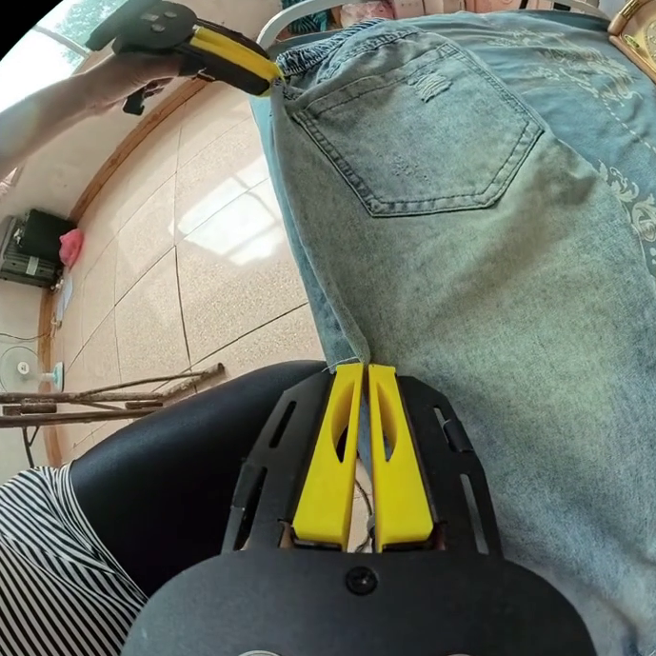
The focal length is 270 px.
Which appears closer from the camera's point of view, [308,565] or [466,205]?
[308,565]

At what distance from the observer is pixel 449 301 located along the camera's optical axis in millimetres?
126

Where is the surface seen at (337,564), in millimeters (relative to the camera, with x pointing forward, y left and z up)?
(40, 0, -46)

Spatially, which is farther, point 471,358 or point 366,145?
point 366,145

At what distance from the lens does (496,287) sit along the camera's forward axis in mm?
120

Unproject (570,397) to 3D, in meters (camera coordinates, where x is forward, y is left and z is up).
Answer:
(0.095, -0.121, -0.030)

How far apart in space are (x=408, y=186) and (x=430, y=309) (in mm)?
79

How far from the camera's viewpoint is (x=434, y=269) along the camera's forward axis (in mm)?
132

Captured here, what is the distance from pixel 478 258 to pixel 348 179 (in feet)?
0.298

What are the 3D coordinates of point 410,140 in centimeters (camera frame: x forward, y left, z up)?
(15.2, -5.0, 12.8)

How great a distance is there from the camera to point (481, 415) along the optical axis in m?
0.111

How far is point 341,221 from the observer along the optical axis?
5.88 inches

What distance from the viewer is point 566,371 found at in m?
0.099

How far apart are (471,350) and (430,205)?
86mm

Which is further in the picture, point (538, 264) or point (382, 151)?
point (382, 151)

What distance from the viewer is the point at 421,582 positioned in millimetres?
34

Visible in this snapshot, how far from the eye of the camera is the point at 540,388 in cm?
10.2

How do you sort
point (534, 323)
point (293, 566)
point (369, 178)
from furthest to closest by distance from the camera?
point (369, 178) → point (534, 323) → point (293, 566)

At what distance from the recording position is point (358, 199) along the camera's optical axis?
0.499 feet

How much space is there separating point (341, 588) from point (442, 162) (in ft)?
0.660

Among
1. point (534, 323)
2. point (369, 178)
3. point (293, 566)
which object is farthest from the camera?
point (369, 178)

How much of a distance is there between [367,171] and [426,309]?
0.316 ft

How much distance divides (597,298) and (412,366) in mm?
114
